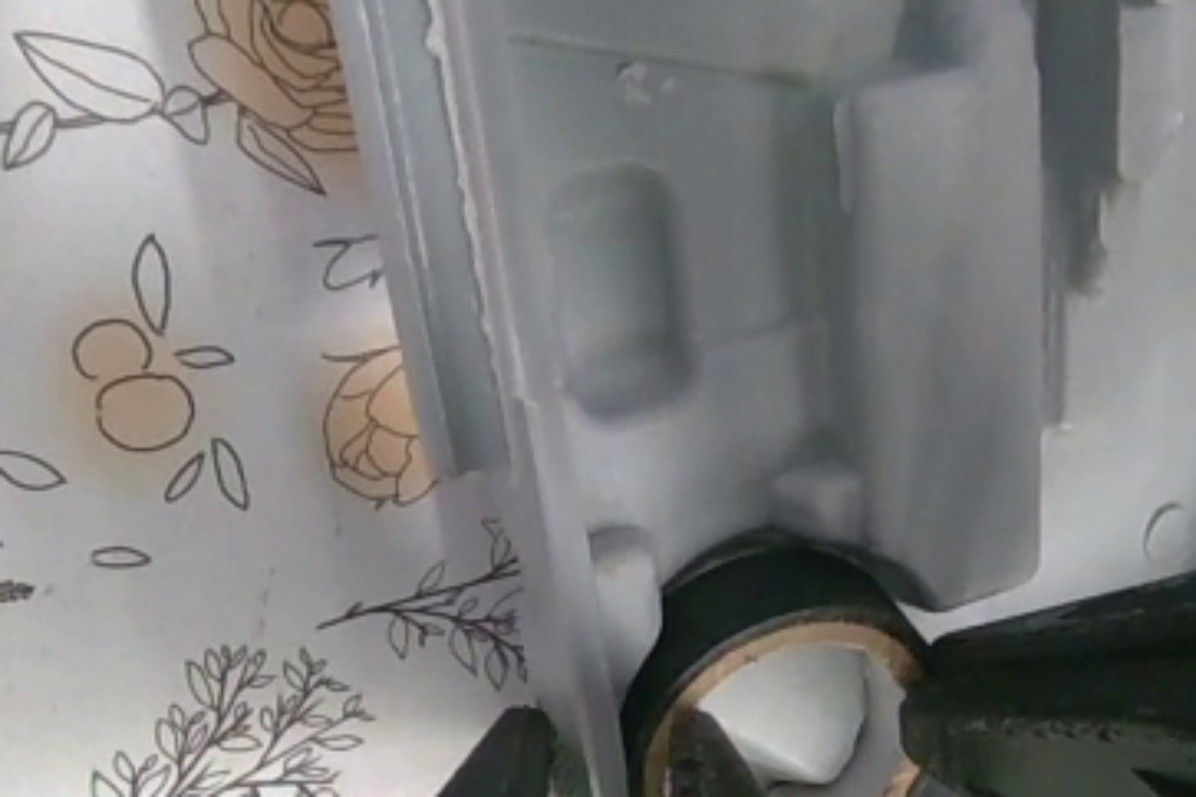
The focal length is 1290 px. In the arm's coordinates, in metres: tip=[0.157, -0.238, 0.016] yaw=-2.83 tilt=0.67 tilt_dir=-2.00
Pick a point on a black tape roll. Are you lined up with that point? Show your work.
Black tape roll: pixel (766, 601)
Going straight down, the gripper lands at: (604, 735)
Offset right in the image ≈ 0.013 m
Offset up in the image ≈ 0.020 m
Image right, in the arm's axes = (cos(yaw), sin(yaw)) = (cos(-2.83), sin(-2.83)) = (-0.952, -0.307)
Image up, in the arm's axes = (-sin(yaw), cos(yaw)) = (0.307, -0.952)
Move = offset right * image right + offset up * image up = 0.013 * (-0.952, -0.307) + 0.020 * (0.307, -0.952) = (-0.006, -0.023) m
Goal = tip + move = (0.157, -0.238) + (-0.006, -0.023) = (0.151, -0.261) m
Distance to move = sqrt((-0.006)^2 + (-0.023)^2) = 0.024 m
Lined up (within 0.02 m)? 0.024 >= 0.02, so no
